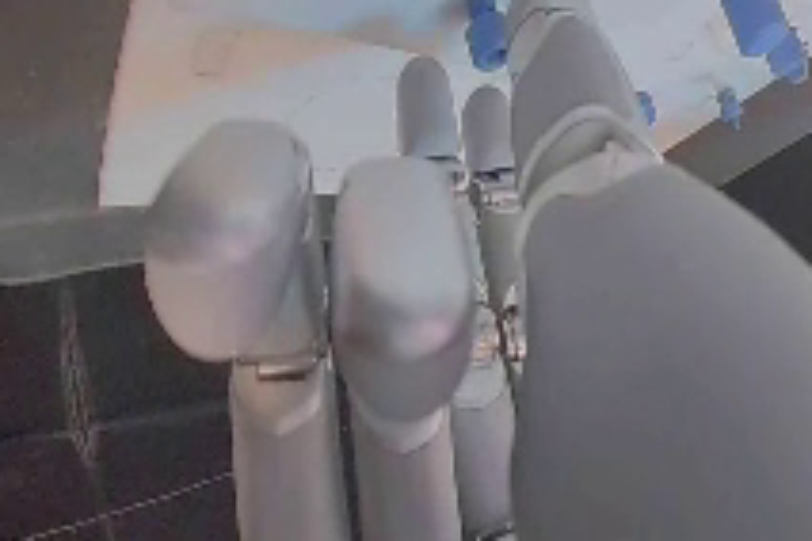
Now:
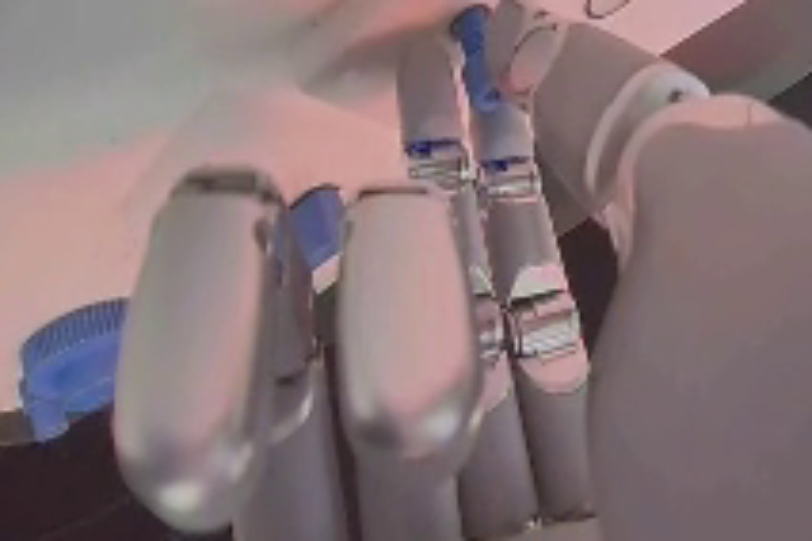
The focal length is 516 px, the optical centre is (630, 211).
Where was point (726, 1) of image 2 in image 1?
out of view
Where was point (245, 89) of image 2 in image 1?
out of view
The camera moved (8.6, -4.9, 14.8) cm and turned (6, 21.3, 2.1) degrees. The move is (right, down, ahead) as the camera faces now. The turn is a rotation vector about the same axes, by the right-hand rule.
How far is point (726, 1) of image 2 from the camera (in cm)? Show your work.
Match in image 1: out of view, so can't triangulate
Depth ≈ 25.1 cm
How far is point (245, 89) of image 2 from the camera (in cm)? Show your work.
Match in image 1: out of view, so can't triangulate
Depth ≈ 10.3 cm
